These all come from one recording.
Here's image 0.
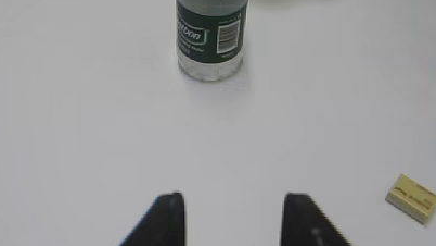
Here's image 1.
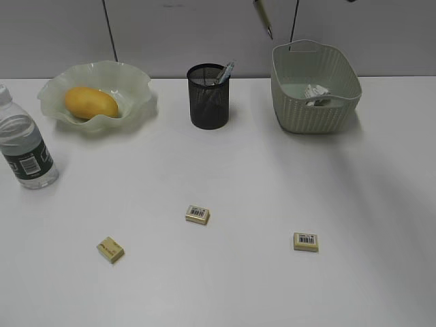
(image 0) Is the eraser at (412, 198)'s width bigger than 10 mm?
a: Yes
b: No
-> a
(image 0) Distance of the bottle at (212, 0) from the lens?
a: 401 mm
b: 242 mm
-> a
